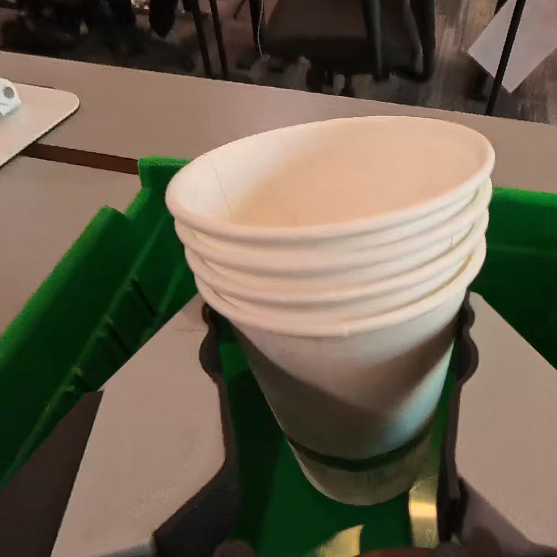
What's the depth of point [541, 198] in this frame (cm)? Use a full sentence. The scene depth at point [541, 198] is 16.0 cm.
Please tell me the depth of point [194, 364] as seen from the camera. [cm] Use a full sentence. Point [194, 364] lies at roughly 9.8 cm from the camera.
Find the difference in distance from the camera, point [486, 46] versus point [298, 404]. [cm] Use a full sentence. Taking point [298, 404] as the reference, point [486, 46] is farther away by 172.5 cm.
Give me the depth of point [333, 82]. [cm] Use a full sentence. Point [333, 82] appears at a camera distance of 189.9 cm.
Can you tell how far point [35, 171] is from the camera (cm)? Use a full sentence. In this image, the depth of point [35, 171] is roughly 39.3 cm.
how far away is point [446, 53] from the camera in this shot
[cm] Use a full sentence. Looking through the camera, point [446, 53] is about 239.0 cm away.
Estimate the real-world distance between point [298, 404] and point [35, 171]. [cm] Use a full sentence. From point [298, 404] to point [35, 171] it is 35.7 cm.
